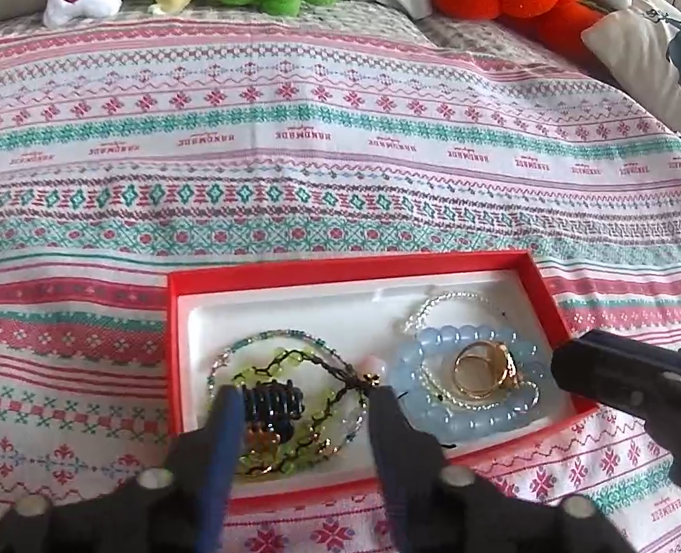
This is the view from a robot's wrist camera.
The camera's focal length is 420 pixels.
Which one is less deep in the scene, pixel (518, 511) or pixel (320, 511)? pixel (518, 511)
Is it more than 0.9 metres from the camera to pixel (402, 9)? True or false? false
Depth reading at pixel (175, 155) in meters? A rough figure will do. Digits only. 0.27
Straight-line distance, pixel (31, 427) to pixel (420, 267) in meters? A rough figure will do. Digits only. 0.20
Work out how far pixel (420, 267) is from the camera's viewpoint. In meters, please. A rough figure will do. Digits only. 0.20
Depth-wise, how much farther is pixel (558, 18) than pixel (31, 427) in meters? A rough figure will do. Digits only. 0.46
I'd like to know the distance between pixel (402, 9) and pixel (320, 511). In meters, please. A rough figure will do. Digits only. 0.76
